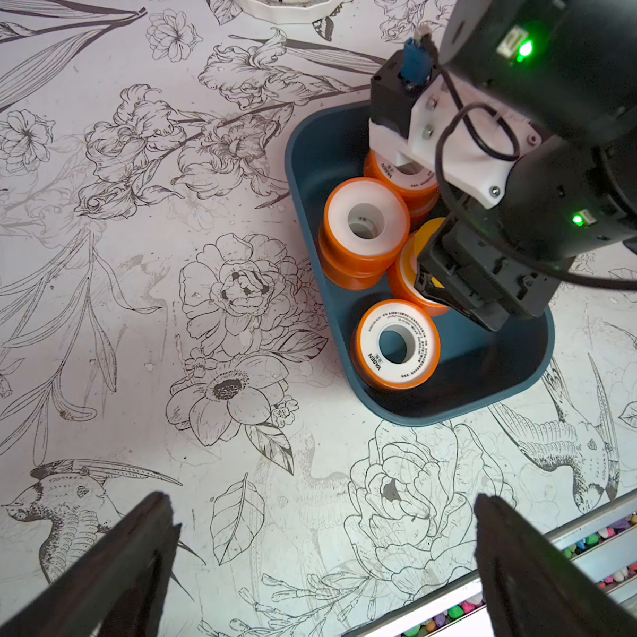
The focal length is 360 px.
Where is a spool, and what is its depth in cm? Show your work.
Position in the image: (395, 315)
Endpoints: (395, 299), (395, 389)
Apparent size = 389 − 299 = 90 px
Real size ≈ 6.9 cm
Distance from the camera = focal length × real size / apparent size = 360 × 6.9 / 90 = 27.6 cm
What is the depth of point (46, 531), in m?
0.259
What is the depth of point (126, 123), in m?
0.350
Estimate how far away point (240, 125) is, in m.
0.362
